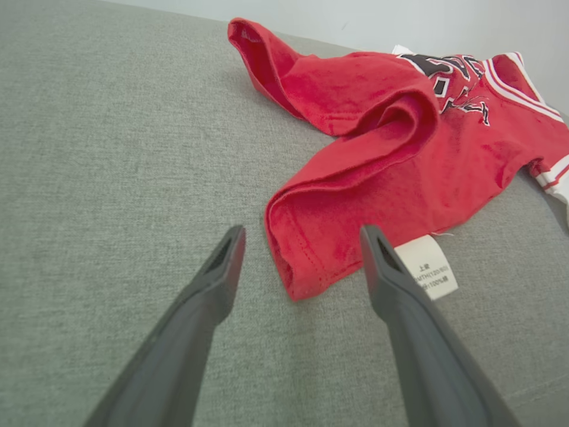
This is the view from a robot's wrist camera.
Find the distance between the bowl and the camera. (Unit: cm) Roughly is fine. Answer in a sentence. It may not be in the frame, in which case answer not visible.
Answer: not visible
Find a white label and give the pixel. It may not be in the frame, in which case answer not visible.
Answer: x=427, y=267
